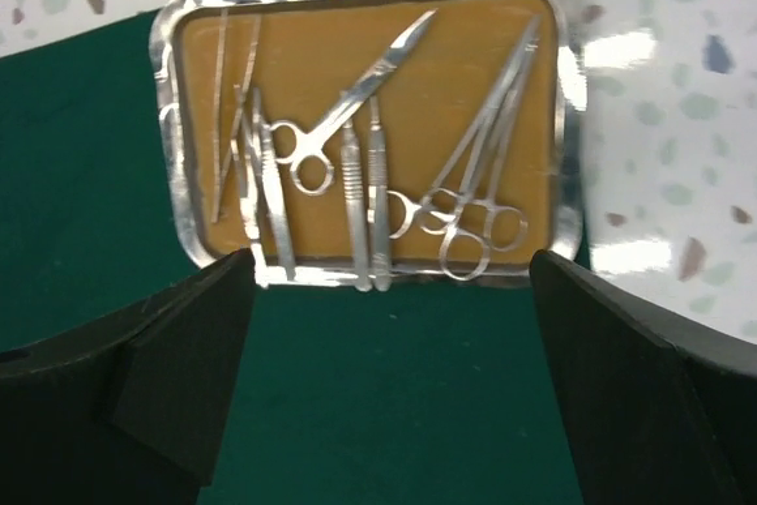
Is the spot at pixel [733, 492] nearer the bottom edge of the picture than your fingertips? Yes.
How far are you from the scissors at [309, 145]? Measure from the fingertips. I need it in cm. It's 19.0 cm.
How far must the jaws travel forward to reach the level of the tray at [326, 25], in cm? Approx. 19.5 cm.
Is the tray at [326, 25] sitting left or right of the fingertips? Should be left.
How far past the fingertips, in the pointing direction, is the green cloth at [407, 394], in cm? 4.0 cm.
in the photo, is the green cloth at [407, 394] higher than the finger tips No.
